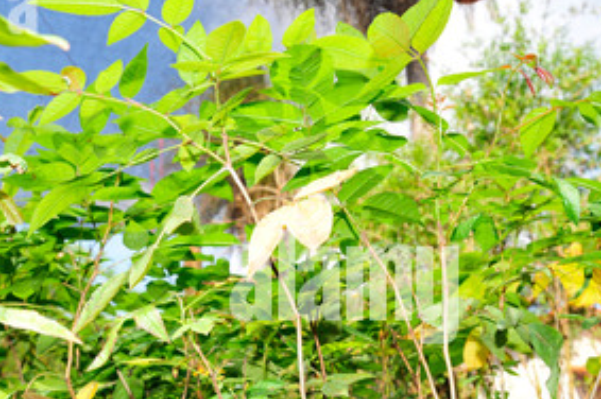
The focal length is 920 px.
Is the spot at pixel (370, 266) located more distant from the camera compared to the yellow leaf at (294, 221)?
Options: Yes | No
Yes

